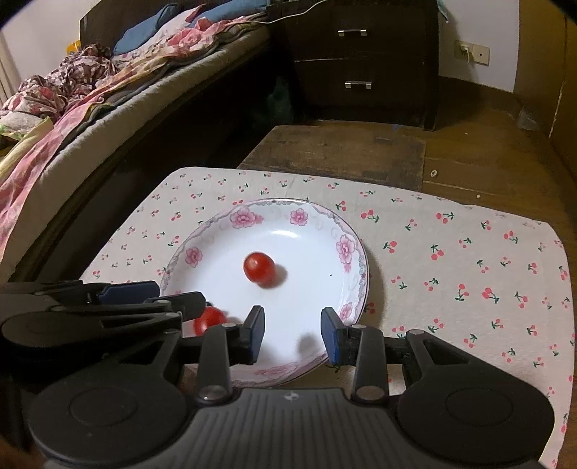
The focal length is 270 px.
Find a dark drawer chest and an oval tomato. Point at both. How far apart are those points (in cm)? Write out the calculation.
Dark drawer chest: pixel (365, 61), depth ≈ 70.2 cm
Oval tomato: pixel (259, 266), depth ≈ 23.5 cm
Gap in the image plane ≈ 69.6 cm
Depth gap = 70.2 − 23.5 = 46.7 cm
Straight-line distance = √(gap in the image plane² + depth gap²) = √(69.6² + 46.7²) = 83.8 cm
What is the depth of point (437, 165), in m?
0.708
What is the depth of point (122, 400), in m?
0.046
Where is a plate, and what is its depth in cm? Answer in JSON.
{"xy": [317, 253], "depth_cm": 25.1}
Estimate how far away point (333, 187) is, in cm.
30.4
